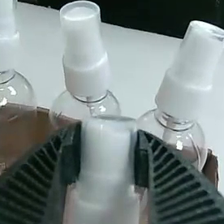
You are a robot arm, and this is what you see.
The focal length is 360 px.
* **measured depth of the spot at (0, 191):** 99 mm
* **3D distance between the spot at (65, 101) and the spot at (0, 191):** 99 mm
* **estimated depth of the spot at (213, 165):** 228 mm
* **foreground pick, the spot at (179, 14) vs the spot at (121, 88):** the spot at (121, 88)
* **the spot at (65, 101) or the spot at (200, 39) in front:** the spot at (200, 39)
* **camera depth of the spot at (199, 15):** 571 mm
